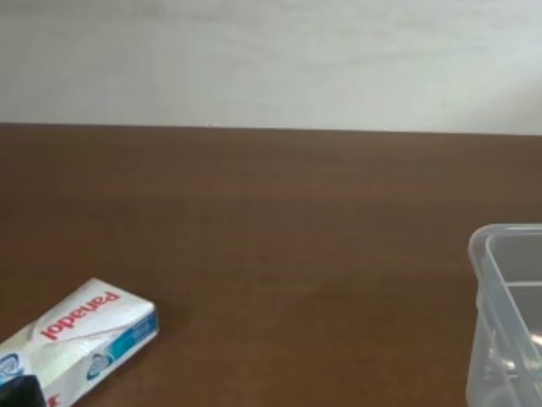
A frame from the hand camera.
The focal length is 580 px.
**Question:** does the small white-and-blue box at column 32, row 358 sit further than 10 centimetres away from the lens
(yes/no)
**Answer:** yes

**Question:** does the spot at pixel column 77, row 185 sit further than 78 centimetres away from the lens
(yes/no)
**Answer:** no

**Question:** does the spot at pixel column 388, row 278 sit further than 80 centimetres away from the lens
(yes/no)
**Answer:** no

**Question:** does the spot at pixel column 352, row 219 sit further than 23 centimetres away from the lens
(yes/no)
**Answer:** yes

**Question:** does the spot at pixel column 153, row 132 sit further than 30 centimetres away from the lens
(yes/no)
**Answer:** yes

**Question:** does the spot at pixel column 525, row 125 sit further than 50 centimetres away from the lens
(yes/no)
**Answer:** yes

**Question:** Find the real distance, not the image one, between the spot at pixel column 525, row 125 and the small white-and-blue box at column 32, row 358. Measure in centimeters. Round it.
**Answer:** 54 centimetres

**Question:** Which of these is closer to the viewer: the spot at pixel column 157, row 208 or the spot at pixel column 466, row 375?
**Answer:** the spot at pixel column 466, row 375

